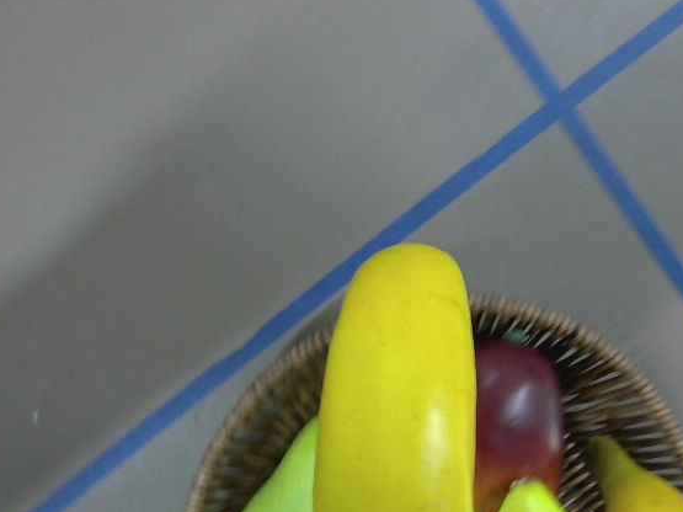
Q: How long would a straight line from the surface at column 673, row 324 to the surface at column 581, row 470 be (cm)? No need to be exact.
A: That's roughly 11 centimetres.
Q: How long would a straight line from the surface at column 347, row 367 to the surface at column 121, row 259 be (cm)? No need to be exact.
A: That's roughly 19 centimetres.
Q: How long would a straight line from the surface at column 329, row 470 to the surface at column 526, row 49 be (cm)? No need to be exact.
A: That's roughly 26 centimetres.
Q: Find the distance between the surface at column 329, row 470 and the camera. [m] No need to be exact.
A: The camera is 0.13 metres from the surface at column 329, row 470.
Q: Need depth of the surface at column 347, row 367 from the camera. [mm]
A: The depth is 144 millimetres.
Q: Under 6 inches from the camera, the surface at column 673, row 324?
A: No.
